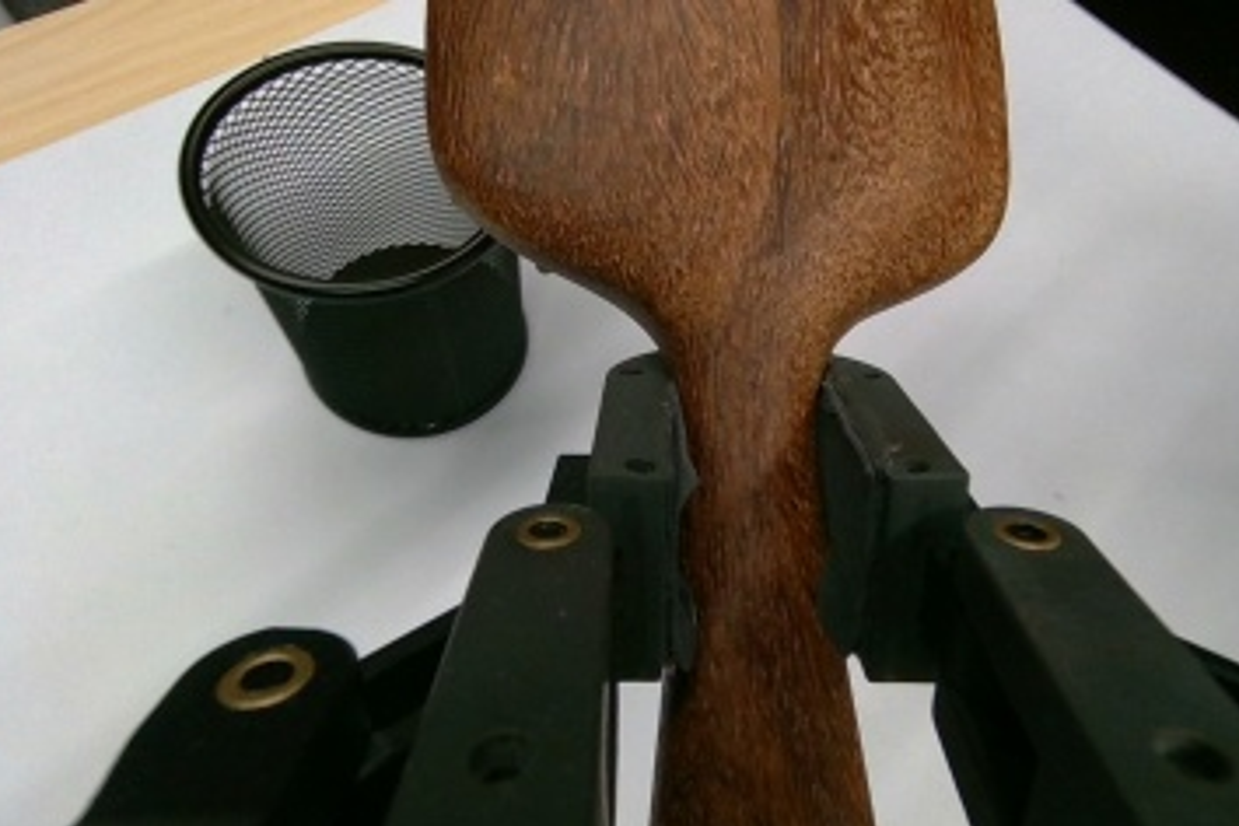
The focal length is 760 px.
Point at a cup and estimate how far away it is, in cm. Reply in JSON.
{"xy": [323, 211], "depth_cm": 25.8}
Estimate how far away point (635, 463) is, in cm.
8.5
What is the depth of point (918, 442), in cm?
8.7
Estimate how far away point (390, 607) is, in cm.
25.1
